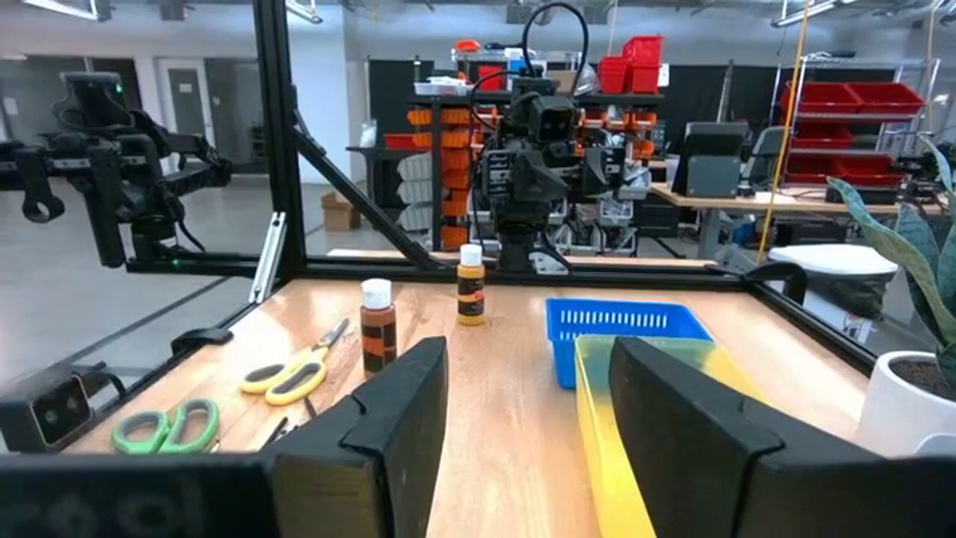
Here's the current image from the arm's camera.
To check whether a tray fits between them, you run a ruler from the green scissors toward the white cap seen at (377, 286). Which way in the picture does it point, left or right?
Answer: Right.
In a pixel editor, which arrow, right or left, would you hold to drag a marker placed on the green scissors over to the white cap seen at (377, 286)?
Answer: Right.
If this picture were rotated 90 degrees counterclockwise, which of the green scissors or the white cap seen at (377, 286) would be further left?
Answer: The white cap.
